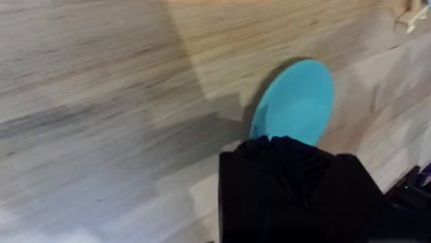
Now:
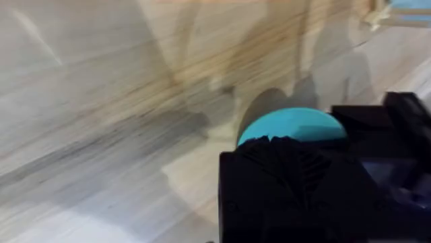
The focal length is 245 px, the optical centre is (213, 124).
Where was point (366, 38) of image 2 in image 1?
[398, 42]
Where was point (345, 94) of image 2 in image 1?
[372, 103]
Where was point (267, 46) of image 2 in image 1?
[299, 28]
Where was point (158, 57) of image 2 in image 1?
[175, 14]
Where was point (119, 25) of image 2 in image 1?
out of view
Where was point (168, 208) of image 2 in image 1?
[170, 211]
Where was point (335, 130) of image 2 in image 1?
moved
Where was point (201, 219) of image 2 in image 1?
[207, 230]
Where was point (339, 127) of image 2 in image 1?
moved
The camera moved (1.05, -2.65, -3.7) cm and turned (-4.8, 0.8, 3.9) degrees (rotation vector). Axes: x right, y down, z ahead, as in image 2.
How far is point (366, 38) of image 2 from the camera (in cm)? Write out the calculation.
In image 1: (398, 42)
Lens distortion: small
With the camera's turn undone = (398, 42) rotated by (4.8, -0.8, -3.9) degrees = (392, 7)
Parallax in y = 7 - 38 = -31 px
Pixels from centre = 7 - 124 = -117 px
Depth = (focal length * move down - pixels from centre * move ahead) / parallax = (245 * (-2.65) - (-117) * (-3.7)) / (-31) = (-649.25 - 432.9) / (-31) = -1082.15 / (-31) = 34.9 cm
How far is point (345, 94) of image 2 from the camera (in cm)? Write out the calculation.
In image 1: (372, 103)
Lens distortion: small
With the camera's turn undone = (372, 103) rotated by (4.8, -0.8, -3.9) degrees = (367, 72)
Parallax in x = 367 - 345 = 22 px
Pixels from centre = 367 - 213 = 154 px
Depth = (focal length * move right - pixels from centre * move ahead) / parallax = (245 * 1.05 - 154 * (-3.7)) / 22 = (257.25 - (-569.8)) / 22 = 827.05 / 22 = 37.6 cm
